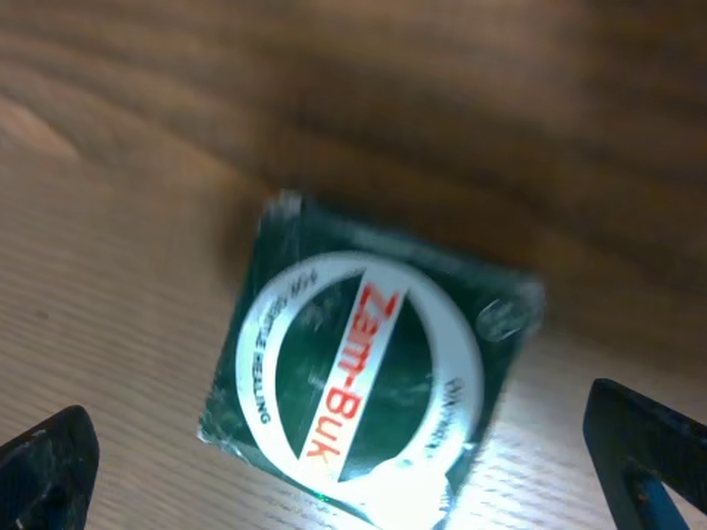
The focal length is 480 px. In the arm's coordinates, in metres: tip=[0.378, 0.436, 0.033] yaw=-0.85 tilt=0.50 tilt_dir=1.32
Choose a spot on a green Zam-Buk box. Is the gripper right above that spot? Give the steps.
Green Zam-Buk box: pixel (367, 361)
Going straight down, the gripper lands at: (343, 417)
Gap right in the image ≈ 0.005 m
Gap up in the image ≈ 0.014 m
Image right, in the arm's axes = (cos(yaw), sin(yaw)) = (cos(-0.85), sin(-0.85)) = (0.660, -0.751)
Image up, in the arm's axes = (-sin(yaw), cos(yaw)) = (0.751, 0.660)
Move = gap right * image right + gap up * image up = 0.005 * (0.660, -0.751) + 0.014 * (0.751, 0.660) = (0.014, 0.005) m
Target = tip + move = (0.378, 0.436) + (0.014, 0.005) = (0.392, 0.441) m
Distance to move = sqrt(0.014^2 + 0.005^2) = 0.015 m
Lined up (within 0.02 m)? 0.015 < 0.02, so yes
